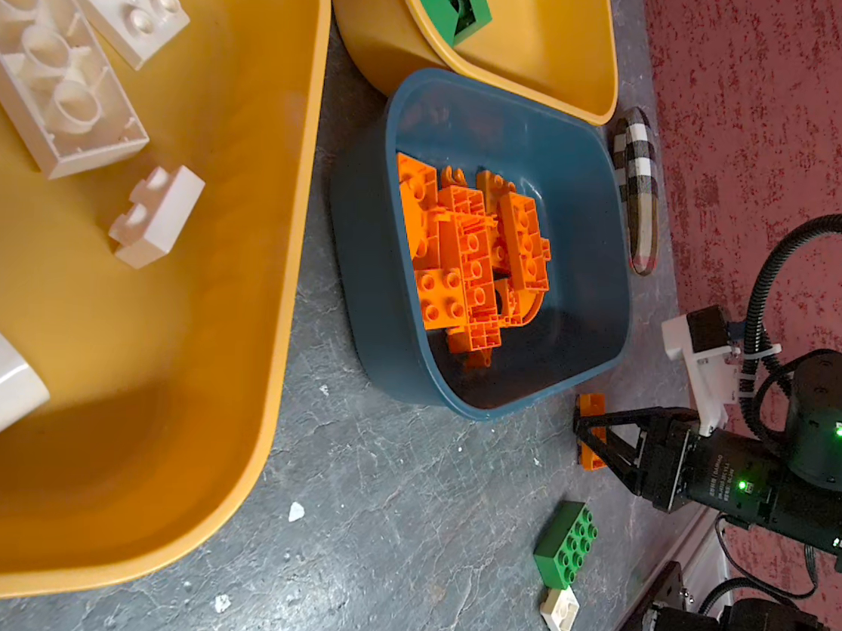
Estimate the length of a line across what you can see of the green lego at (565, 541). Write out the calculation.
Physical size ≈ 6.8 cm
Opposite edges: (544, 583), (585, 505)
Size in the image = √((585 - 544)² + (583 - 505)²) = 88 px
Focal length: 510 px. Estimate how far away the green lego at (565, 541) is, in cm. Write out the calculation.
Distance = focal length × physical size / size in the image = 510 × 6.8 / 88 = 39.4 cm
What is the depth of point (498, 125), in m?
0.315
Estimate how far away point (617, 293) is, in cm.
40.5
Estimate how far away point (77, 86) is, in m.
0.171
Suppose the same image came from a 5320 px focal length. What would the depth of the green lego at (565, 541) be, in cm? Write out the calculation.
Distance = focal length × physical size / size in the image = 5320 × 6.8 / 88 = 411.1 cm
